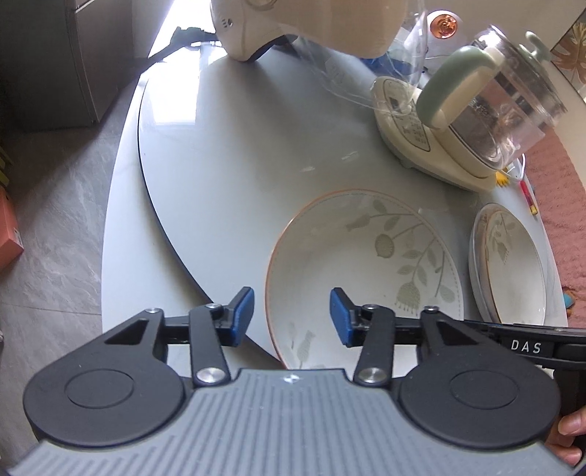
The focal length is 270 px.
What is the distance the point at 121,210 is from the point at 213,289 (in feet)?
0.340

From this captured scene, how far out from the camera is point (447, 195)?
0.310 metres

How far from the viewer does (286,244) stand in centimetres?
19.8

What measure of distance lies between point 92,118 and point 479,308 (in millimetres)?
1470

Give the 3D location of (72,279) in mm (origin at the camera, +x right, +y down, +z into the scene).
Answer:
(-807, 177, 809)

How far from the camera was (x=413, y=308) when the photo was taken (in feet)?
0.726

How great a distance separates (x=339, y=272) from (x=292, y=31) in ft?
0.769

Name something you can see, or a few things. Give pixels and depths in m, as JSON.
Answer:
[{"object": "grey turntable", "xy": [219, 146], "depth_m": 0.236}, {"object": "cream pig-shaped appliance", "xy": [311, 22], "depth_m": 0.212}]

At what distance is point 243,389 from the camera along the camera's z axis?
5.6cm

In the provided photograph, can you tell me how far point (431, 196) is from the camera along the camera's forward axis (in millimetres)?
297

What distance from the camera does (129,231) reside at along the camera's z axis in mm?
197

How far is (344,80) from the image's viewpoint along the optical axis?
0.347 m

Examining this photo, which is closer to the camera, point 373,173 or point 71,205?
point 373,173

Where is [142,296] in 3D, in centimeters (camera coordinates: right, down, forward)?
(-10.6, 4.7, 18.2)

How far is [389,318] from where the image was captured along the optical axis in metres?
0.094

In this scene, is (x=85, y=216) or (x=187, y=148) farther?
(x=85, y=216)

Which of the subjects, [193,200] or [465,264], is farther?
[465,264]
